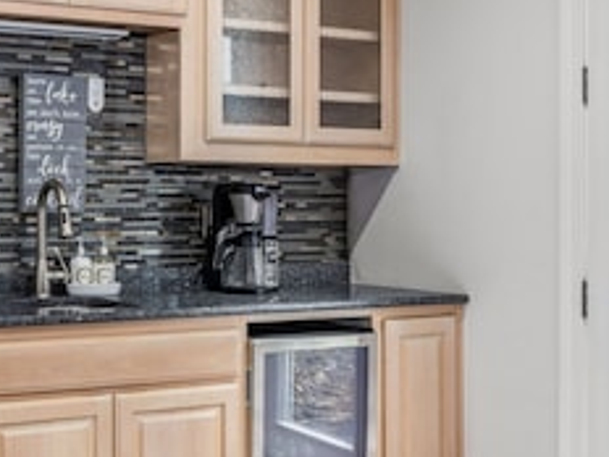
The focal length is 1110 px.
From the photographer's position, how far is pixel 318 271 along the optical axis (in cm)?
419

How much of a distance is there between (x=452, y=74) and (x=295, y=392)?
3.91 ft

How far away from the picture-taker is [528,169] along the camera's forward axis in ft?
11.6

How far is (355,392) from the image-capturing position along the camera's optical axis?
349cm

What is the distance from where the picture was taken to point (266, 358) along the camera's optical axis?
10.8ft

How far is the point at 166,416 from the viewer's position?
3.10 metres

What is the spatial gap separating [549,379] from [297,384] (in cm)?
75

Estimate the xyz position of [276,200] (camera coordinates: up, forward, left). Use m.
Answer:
(0.09, 3.78, 0.10)

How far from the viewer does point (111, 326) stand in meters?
3.00

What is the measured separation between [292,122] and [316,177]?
512 mm

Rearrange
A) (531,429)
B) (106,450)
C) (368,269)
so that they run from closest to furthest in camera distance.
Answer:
(106,450) < (531,429) < (368,269)

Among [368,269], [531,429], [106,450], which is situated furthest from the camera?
[368,269]

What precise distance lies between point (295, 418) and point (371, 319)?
1.32 ft

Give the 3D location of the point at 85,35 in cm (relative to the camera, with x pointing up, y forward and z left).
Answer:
(61, 344, 69)

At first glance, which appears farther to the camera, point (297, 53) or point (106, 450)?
point (297, 53)

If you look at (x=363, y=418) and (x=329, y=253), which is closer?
(x=363, y=418)

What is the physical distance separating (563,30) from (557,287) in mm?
751

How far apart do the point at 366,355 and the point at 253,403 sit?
1.36 feet

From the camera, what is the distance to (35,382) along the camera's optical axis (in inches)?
113

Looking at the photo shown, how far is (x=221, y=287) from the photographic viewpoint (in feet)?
12.2

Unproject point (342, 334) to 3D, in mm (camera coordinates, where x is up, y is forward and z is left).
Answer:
(-323, 3441, -109)

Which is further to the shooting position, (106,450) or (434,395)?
(434,395)

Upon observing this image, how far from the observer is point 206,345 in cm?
318
